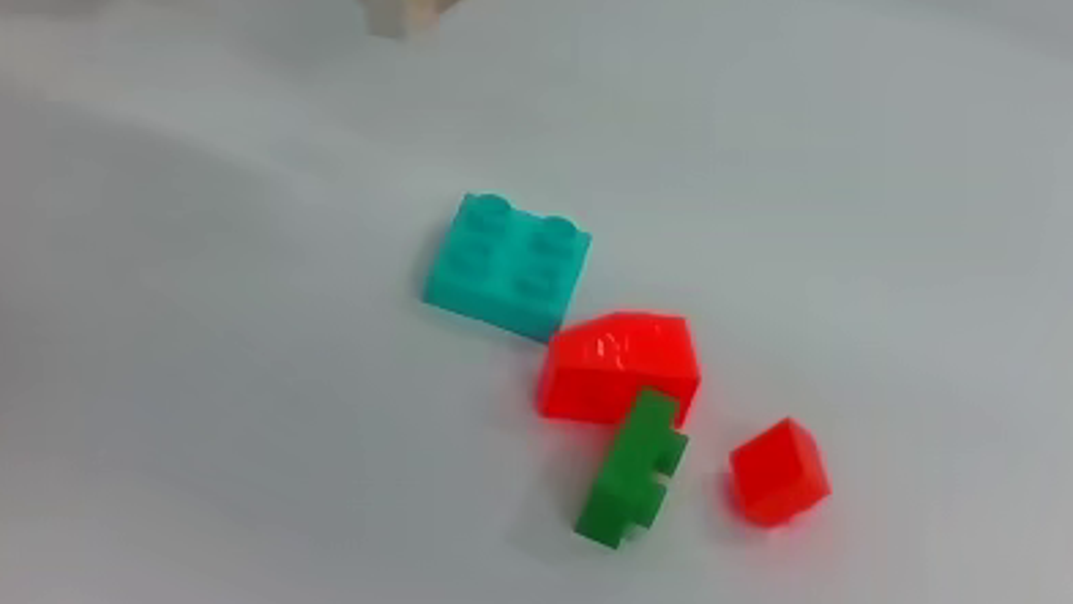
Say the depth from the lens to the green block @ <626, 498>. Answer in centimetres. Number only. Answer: 31.4
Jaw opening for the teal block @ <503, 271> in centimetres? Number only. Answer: 3.0
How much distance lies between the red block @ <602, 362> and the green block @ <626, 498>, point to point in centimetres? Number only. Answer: 3.4
